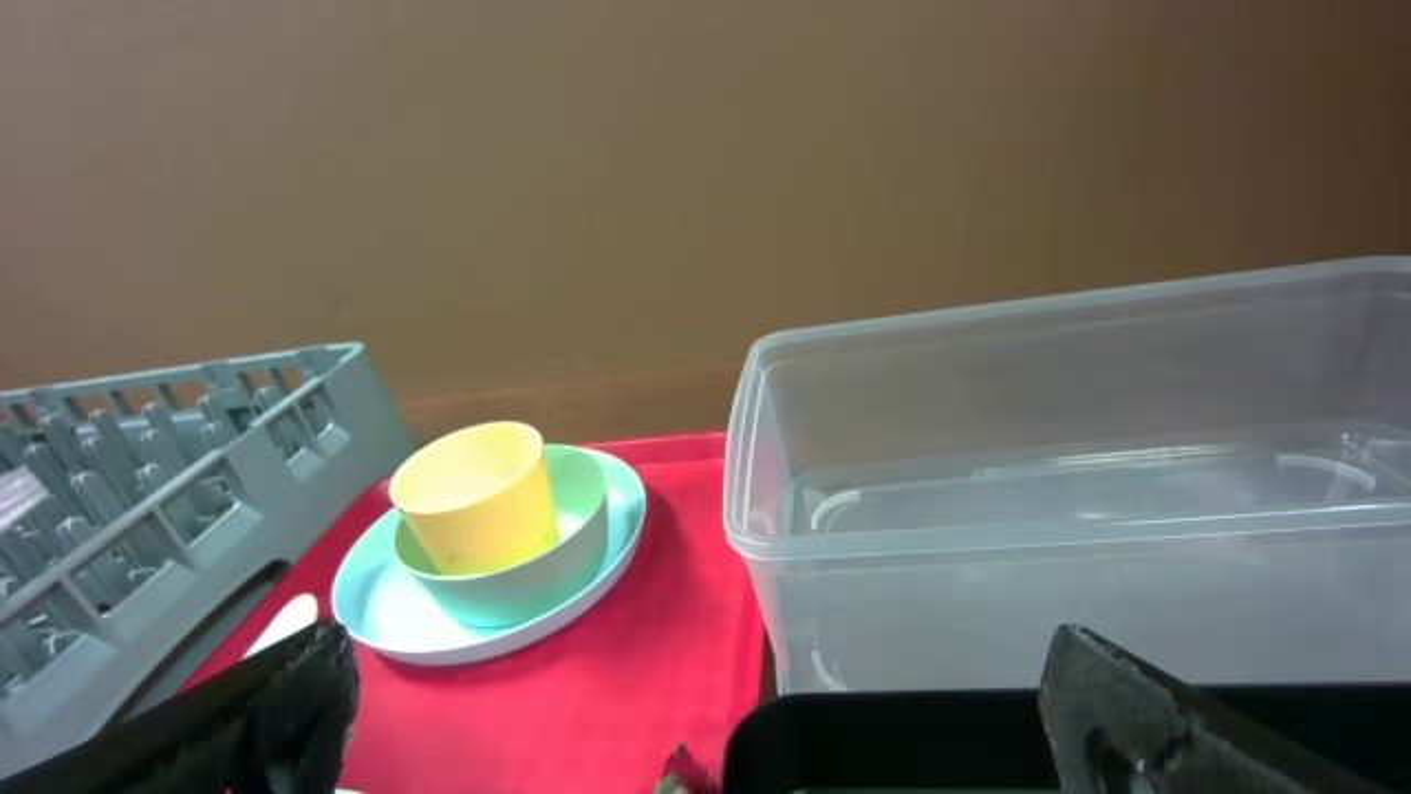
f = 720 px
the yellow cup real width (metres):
0.066
